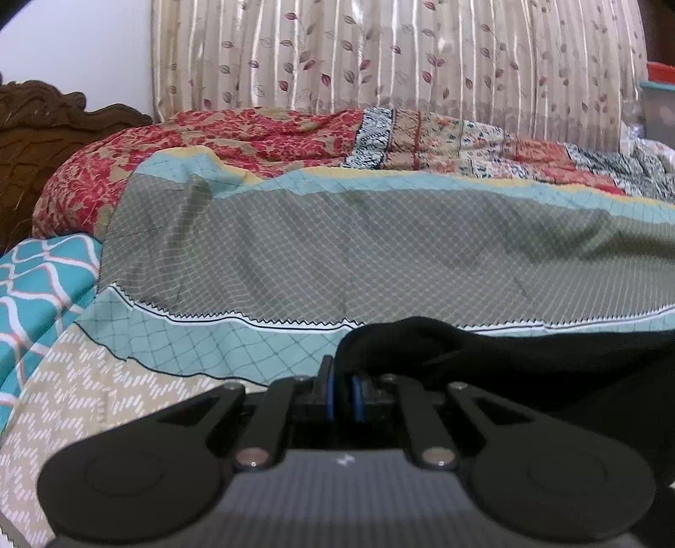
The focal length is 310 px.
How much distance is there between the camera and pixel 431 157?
2.141 feet

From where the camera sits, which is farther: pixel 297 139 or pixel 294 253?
pixel 297 139

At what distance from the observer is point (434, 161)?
591 millimetres

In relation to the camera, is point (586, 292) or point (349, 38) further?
point (349, 38)

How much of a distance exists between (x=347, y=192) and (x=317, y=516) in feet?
1.513

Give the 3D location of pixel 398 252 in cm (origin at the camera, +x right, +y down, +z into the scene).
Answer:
(7.3, -4.7, 41.9)

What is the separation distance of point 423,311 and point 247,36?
1.123 m

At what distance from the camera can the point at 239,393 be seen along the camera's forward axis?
0.291ft

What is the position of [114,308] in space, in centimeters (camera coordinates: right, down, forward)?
(-32.3, 3.0, 35.1)

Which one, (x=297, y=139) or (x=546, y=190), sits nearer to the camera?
(x=546, y=190)

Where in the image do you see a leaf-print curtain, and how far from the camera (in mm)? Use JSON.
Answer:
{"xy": [401, 59], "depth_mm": 839}

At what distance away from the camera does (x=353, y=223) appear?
441mm

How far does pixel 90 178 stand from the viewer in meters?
0.420

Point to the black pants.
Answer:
[527,363]

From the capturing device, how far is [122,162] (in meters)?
0.464

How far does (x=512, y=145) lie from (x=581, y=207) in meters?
0.433

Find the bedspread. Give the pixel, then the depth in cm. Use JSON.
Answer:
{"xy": [338, 253], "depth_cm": 41.7}

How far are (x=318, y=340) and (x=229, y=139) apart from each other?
0.586 m

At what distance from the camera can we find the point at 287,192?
18.67 inches

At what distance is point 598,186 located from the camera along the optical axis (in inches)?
19.22
